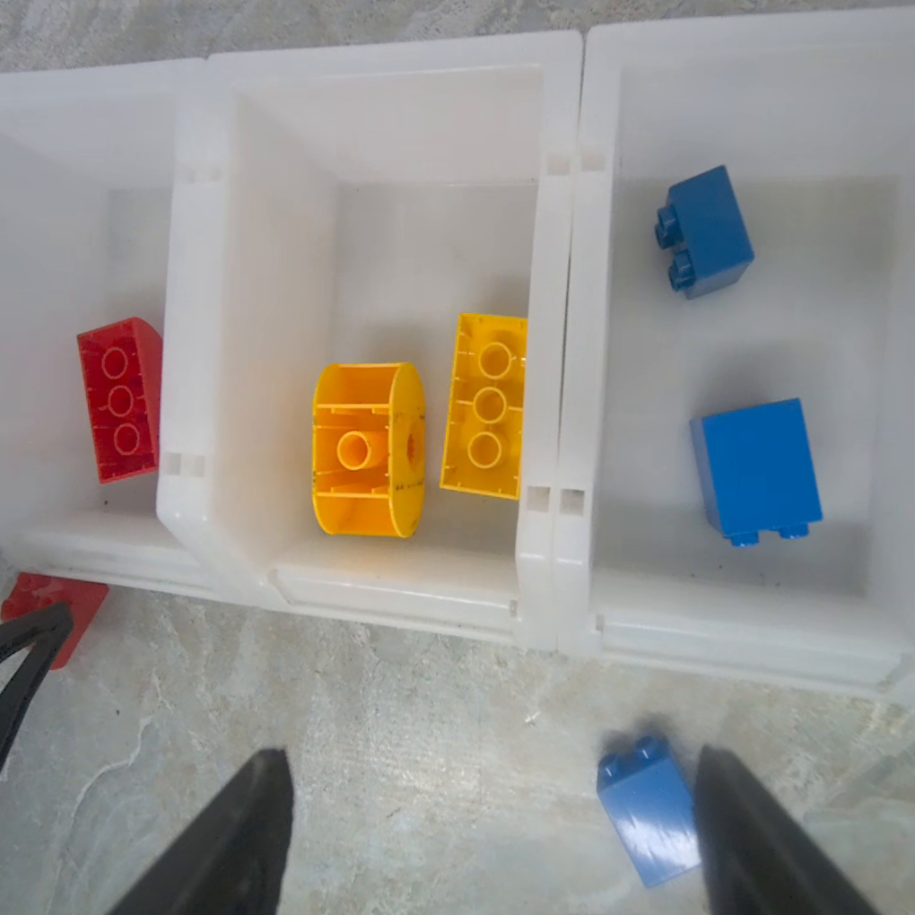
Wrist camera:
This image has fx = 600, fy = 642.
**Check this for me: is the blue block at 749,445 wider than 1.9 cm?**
Yes

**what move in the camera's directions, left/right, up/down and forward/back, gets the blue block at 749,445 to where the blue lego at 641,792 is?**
3 cm left, then 12 cm down, then 3 cm forward

